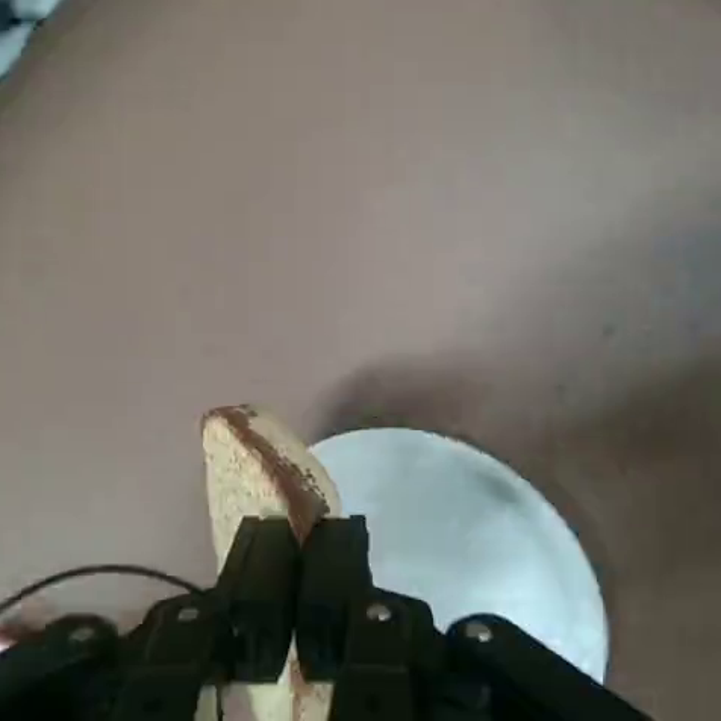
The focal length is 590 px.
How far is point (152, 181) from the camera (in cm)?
33.0
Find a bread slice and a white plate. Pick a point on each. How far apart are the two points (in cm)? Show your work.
Bread slice: pixel (261, 470), depth: about 15.5 cm
White plate: pixel (465, 539), depth: about 28.1 cm
Gap across the image: about 9.9 cm
Depth gap = 28.1 - 15.5 = 12.6 cm
Total distance = sqrt(gap across the image^2 + depth gap^2) = sqrt(9.9^2 + 12.6^2) = 16.0 cm
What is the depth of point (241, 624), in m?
0.11
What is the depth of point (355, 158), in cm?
28.3
